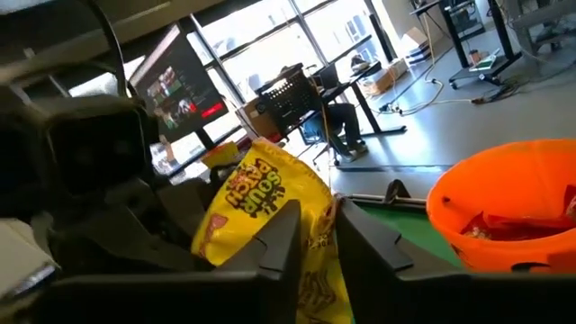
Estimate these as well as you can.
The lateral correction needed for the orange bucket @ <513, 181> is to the right.
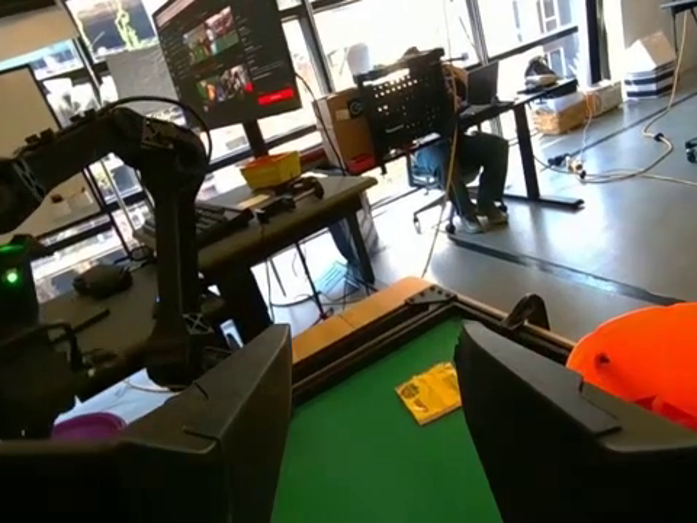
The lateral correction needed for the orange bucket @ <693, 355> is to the right.
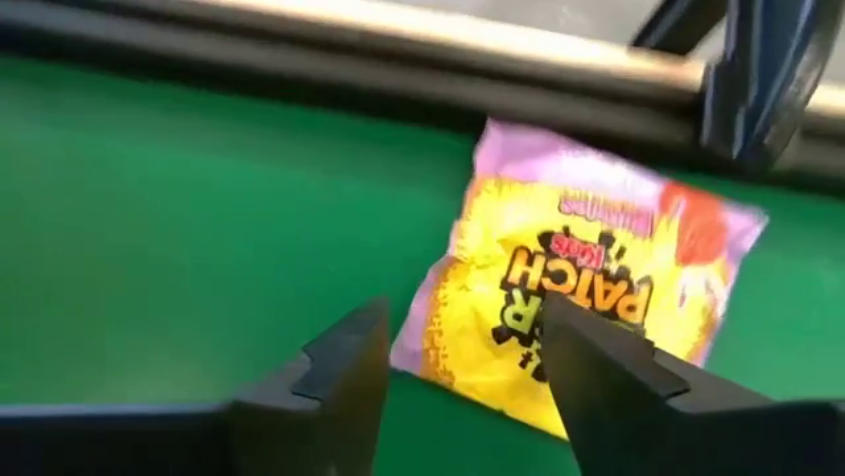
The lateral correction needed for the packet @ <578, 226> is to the right.
